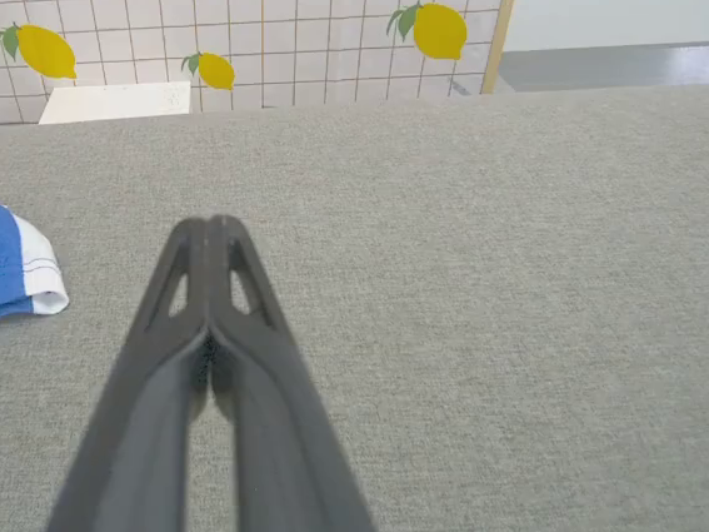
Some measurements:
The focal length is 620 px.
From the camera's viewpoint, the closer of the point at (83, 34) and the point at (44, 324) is the point at (44, 324).
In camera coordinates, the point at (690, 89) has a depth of 19.6 inches.
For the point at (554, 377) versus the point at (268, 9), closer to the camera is the point at (554, 377).
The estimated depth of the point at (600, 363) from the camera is 10.9 inches.
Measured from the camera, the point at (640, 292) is 12.2 inches away.
